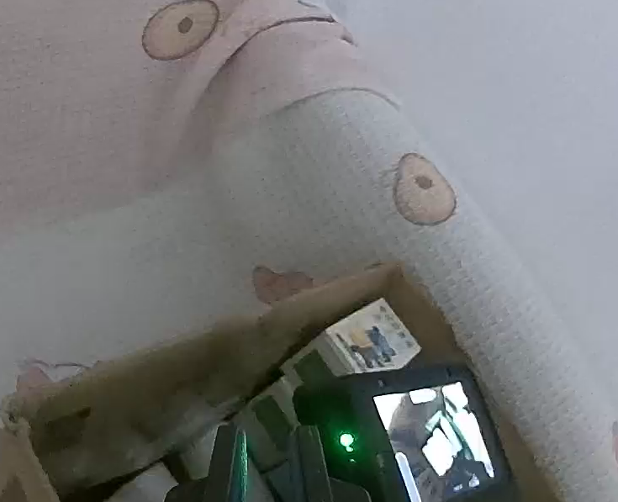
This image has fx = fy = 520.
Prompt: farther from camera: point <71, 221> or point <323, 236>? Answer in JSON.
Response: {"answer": "point <71, 221>"}

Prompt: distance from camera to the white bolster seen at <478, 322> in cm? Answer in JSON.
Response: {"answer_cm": 36.5}

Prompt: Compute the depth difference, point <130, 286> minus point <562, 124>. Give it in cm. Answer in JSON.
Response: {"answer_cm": 6.5}

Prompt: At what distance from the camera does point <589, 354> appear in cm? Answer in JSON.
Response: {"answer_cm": 39.0}

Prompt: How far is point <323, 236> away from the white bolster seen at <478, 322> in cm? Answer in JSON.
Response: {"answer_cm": 13.2}

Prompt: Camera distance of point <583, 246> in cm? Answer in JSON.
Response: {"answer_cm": 39.7}

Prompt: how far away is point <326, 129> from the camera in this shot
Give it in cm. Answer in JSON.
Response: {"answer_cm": 40.4}

